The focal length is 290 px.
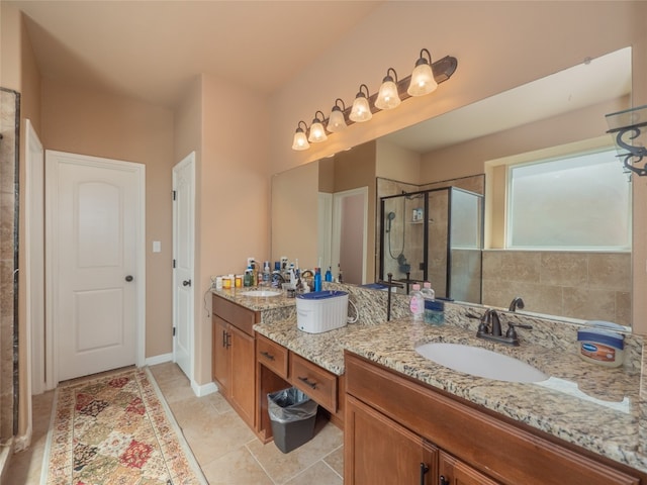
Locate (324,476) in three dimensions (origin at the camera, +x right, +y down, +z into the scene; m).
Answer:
(0.00, 1.28, 1.58)

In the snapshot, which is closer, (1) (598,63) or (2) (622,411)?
(2) (622,411)

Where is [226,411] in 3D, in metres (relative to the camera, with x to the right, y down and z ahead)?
(-0.73, 1.28, 2.18)

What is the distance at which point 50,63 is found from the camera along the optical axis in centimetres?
227

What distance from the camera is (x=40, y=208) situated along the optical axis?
243 centimetres

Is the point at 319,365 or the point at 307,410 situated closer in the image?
the point at 319,365

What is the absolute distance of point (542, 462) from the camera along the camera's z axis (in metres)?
0.65

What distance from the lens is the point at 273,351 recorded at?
164cm

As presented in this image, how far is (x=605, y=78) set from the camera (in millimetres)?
1026

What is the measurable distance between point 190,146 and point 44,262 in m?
1.57

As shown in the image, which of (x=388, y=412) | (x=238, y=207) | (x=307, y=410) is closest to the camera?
(x=388, y=412)

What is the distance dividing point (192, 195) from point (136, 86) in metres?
1.15

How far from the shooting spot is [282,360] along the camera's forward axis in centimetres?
156

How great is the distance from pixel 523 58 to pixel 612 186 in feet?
1.99

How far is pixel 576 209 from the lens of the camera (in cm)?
111

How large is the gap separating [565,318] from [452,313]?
418 mm

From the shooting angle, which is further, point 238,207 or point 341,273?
point 238,207

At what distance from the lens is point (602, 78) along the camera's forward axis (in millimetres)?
1031

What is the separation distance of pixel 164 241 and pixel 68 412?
1555mm

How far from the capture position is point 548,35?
1107mm

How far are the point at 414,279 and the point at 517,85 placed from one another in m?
0.99

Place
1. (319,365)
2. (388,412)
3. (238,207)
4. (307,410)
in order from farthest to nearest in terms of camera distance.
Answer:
(238,207)
(307,410)
(319,365)
(388,412)

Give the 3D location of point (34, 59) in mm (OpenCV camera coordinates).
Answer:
(-2190, -1392, 2189)
